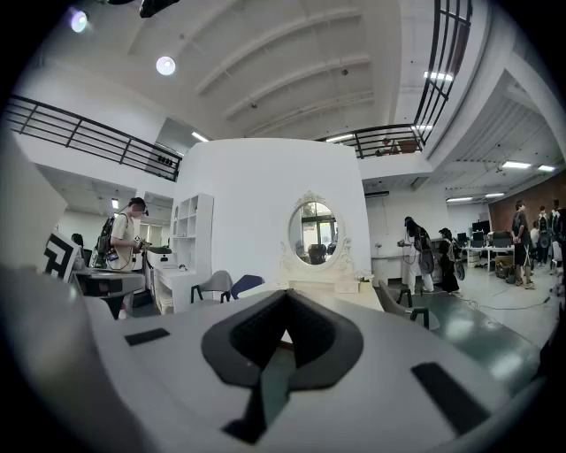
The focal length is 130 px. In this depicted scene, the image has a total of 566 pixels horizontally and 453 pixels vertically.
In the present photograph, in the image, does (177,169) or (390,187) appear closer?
(390,187)

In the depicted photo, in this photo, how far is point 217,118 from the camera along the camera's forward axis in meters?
4.084

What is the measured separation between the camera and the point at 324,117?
4.354 meters

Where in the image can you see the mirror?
[311,234]

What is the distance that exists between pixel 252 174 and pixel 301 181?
694 mm

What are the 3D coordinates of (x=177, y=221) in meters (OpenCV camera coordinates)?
(-1.863, -0.068, 1.939)

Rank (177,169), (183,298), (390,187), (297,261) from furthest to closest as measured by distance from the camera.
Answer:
1. (177,169)
2. (390,187)
3. (183,298)
4. (297,261)

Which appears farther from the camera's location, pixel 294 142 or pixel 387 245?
pixel 387 245

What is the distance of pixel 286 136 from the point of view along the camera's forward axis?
4.961m

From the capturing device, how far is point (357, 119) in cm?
398.9

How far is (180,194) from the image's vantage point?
2.634 metres

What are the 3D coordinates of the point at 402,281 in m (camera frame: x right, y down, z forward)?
(2.946, 1.413, 2.566)

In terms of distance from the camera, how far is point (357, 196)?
1.052 metres

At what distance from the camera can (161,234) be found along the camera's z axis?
3492mm

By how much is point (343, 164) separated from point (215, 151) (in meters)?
2.287

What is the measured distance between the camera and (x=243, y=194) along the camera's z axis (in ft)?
5.392

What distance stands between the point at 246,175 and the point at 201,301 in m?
1.761

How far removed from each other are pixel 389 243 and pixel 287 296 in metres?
3.874
